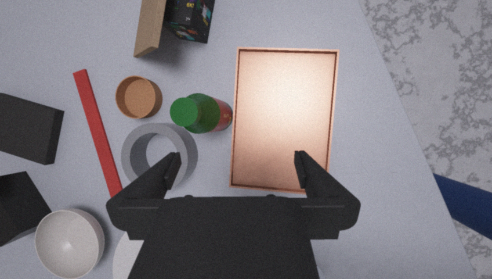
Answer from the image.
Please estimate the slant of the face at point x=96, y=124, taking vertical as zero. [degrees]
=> 90 degrees
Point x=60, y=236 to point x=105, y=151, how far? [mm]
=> 176 millimeters
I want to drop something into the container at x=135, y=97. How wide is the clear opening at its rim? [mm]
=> 63 millimeters
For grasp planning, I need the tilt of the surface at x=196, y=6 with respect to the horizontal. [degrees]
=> 89 degrees
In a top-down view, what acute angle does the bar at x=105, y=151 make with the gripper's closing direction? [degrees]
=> 75 degrees
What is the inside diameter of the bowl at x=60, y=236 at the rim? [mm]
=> 112 millimeters
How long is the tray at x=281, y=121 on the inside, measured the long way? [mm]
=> 208 millimeters
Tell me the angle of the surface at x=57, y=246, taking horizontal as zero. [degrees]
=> 44 degrees
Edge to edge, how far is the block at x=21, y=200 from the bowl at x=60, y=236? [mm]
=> 5 millimeters
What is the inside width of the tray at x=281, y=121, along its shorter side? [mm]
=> 142 millimeters
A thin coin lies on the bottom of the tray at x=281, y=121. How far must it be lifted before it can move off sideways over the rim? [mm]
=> 15 millimeters
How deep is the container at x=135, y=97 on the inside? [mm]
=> 21 millimeters
